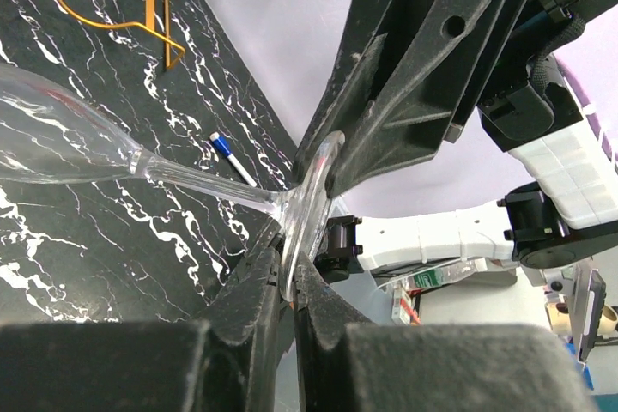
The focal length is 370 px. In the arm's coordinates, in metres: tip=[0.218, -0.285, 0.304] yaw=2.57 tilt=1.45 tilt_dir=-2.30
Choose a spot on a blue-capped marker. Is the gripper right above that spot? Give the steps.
Blue-capped marker: pixel (218, 139)
Going straight down, the gripper lands at: (9, 330)
Offset right in the picture ≈ 0.177 m
Offset up in the picture ≈ 0.304 m
Picture right, in the arm's axes = (cos(yaw), sin(yaw)) = (cos(2.57), sin(2.57)) = (-0.841, 0.541)
Picture up, in the arm's axes = (-sin(yaw), cos(yaw)) = (-0.541, -0.841)
Move = offset right * picture right + offset up * picture up = 0.177 * (-0.841, 0.541) + 0.304 * (-0.541, -0.841) = (-0.313, -0.160) m
New position = tip + move = (0.218, -0.285) + (-0.313, -0.160) = (-0.095, -0.445) m
Length of the move = sqrt((-0.313)^2 + (-0.160)^2) = 0.352 m
Lined up (within 0.02 m)? 0.352 >= 0.02, so no
